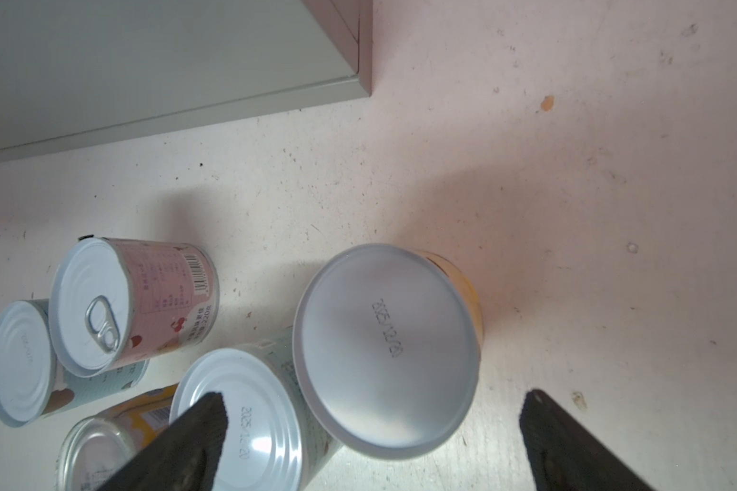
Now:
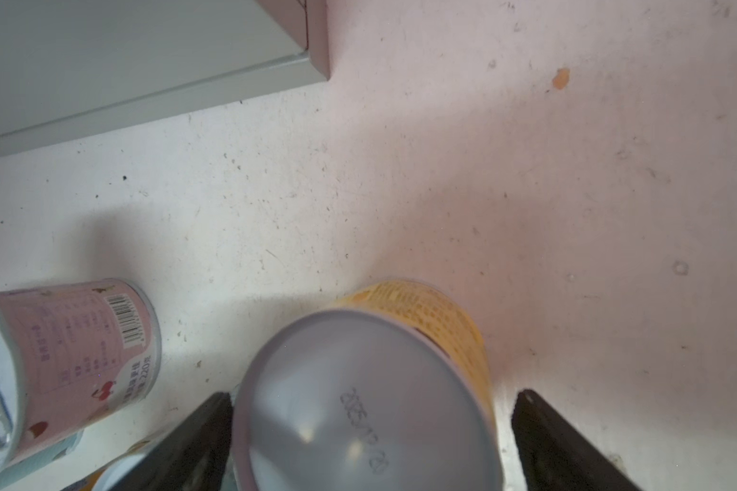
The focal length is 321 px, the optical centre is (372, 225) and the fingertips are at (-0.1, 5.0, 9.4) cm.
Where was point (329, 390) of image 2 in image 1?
[364, 299]
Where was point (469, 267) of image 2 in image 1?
[471, 243]
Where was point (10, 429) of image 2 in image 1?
[118, 337]
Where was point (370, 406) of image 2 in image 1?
[392, 311]
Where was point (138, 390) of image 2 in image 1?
[199, 332]
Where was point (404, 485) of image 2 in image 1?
[412, 366]
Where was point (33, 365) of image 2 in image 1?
[138, 290]
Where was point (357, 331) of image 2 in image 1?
[387, 259]
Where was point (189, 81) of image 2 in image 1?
[265, 91]
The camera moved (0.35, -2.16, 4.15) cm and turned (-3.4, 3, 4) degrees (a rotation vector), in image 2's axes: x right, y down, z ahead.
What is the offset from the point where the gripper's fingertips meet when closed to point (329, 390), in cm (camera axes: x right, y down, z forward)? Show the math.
Same point in image 1: (364, 299)
Lens distortion: small
With the camera's turn undone = (364, 299) rotated by (3.4, -3, -4) degrees = (352, 280)
Parallax in y = 280 - 390 = -110 px
Pixels from centre = 280 - 225 = 55 px
Depth = (focal length · move down - pixels from centre · move ahead) / parallax = (321 · (-2.16) - 55 · 4.15) / (-110) = (-693.36 - 228.25) / (-110) = -921.61 / (-110) = 8.4 cm
Right of the camera ≈ -1.1 cm
Down from the camera ≈ 4.0 cm
Offset = (right, down, depth) - fingertips = (-1.1, 4.0, 8.4) - (-0.1, 5.0, 9.4) = (-1.0, -1.0, -1.0) cm
Between the fingers? maybe
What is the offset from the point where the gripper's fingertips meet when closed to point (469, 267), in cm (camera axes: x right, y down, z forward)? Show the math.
Same point in image 1: (471, 243)
Lens distortion: small
With the camera's turn undone = (471, 243) rotated by (3.4, -3, -4) degrees = (453, 218)
Parallax in y = 218 - 267 = -49 px
Pixels from centre = 218 - 225 = -7 px
Depth = (focal length · move down - pixels from centre · move ahead) / parallax = (321 · (-2.16) - (-7) · 4.15) / (-49) = (-693.36 - (-29.05)) / (-49) = -664.31 / (-49) = 13.6 cm
Right of the camera = (x - centre x) · depth / focal length = (469 - 372) · 13.6 / 321 = 4.1 cm
Down from the camera = (y - centre y) · depth / focal length = (267 - 225) · 13.6 / 321 = 1.8 cm
Offset = (right, down, depth) - fingertips = (4.1, 1.8, 13.6) - (-0.1, 5.0, 9.4) = (4.2, -3.2, 4.2) cm
Between the fingers? no
